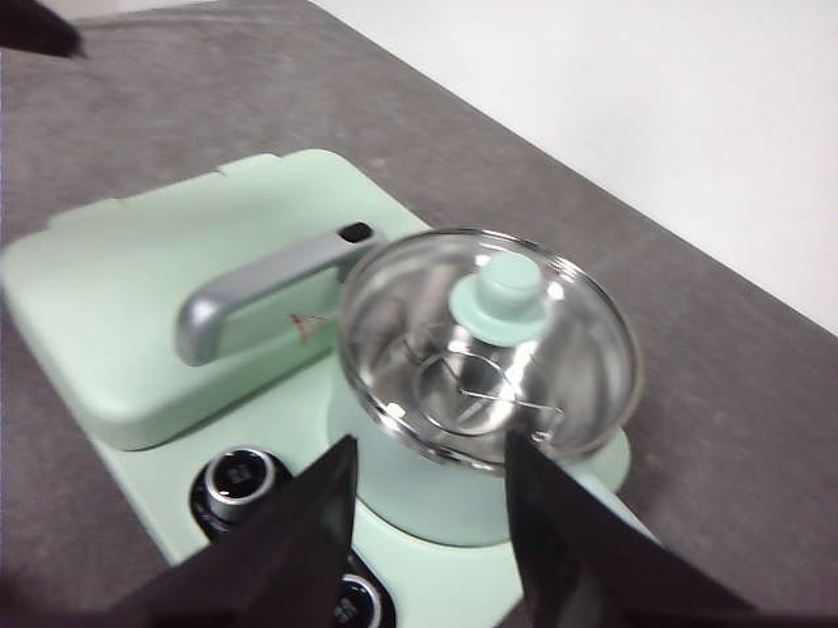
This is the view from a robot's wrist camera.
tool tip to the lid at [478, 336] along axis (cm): 15.2
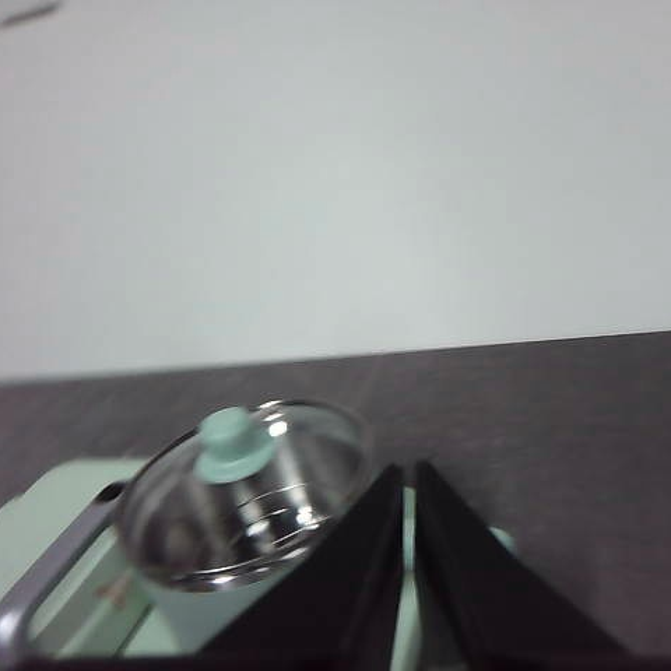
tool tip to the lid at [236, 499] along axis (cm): 21.3
